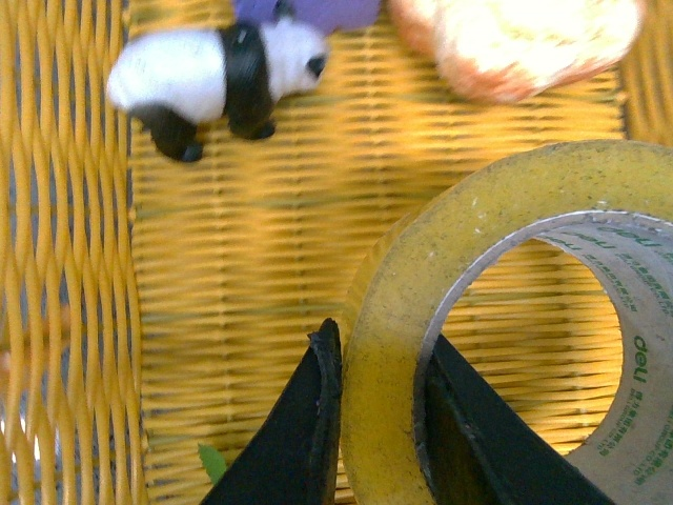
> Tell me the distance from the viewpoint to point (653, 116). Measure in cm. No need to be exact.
18
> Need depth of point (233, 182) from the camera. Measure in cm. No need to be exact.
17
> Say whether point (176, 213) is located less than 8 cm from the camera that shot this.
no
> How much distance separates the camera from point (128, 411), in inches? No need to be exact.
6
